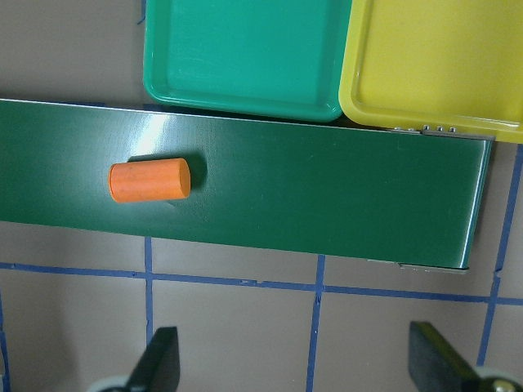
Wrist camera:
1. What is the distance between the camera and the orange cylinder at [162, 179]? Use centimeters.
I'd estimate 41.8 centimeters.
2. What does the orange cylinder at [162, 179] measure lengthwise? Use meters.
Approximately 0.089 meters.
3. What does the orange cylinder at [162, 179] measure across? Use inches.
I'd say 1.7 inches.
